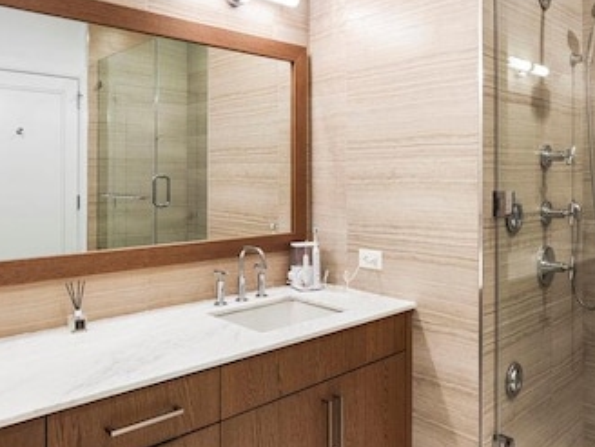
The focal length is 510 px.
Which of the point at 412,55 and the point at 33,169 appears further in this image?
the point at 412,55

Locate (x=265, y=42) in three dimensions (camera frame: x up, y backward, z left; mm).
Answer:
(788, -2177, 142)

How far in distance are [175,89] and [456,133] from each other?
1069 mm

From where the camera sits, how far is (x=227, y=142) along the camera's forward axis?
215 centimetres

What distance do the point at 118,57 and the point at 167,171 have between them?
451mm

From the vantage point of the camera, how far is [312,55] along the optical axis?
236 centimetres

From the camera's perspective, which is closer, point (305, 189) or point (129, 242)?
point (129, 242)

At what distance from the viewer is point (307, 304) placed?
2123mm

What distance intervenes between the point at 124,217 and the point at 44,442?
0.87 meters

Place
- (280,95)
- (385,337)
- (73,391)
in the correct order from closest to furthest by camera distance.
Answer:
1. (73,391)
2. (385,337)
3. (280,95)

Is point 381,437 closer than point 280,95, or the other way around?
point 381,437

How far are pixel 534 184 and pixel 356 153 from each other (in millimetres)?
699

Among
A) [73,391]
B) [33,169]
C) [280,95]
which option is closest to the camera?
[73,391]

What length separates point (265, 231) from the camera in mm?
2266

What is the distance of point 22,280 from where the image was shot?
1.54 meters

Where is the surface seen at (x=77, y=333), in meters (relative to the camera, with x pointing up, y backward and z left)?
(-0.34, -1.60, 0.70)

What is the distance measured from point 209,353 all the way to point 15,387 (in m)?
0.48

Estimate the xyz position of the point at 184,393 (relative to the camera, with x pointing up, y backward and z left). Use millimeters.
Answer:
(-430, -1316, 293)

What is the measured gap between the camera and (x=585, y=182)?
6.45 ft

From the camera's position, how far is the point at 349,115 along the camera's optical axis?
7.30 feet

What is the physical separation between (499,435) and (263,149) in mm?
1449

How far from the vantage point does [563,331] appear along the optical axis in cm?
206

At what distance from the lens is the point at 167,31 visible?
185 centimetres
